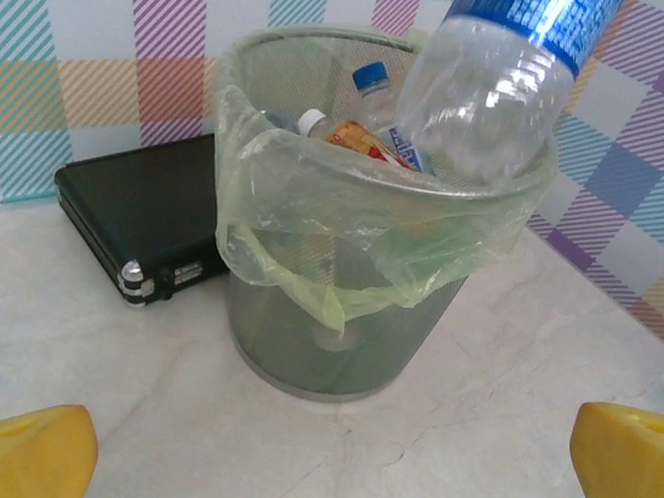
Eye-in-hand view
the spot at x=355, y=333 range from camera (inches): 15
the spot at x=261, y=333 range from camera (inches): 17
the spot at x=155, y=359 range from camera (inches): 19
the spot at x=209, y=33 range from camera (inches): 24
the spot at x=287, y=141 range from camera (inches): 11
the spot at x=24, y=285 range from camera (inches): 20
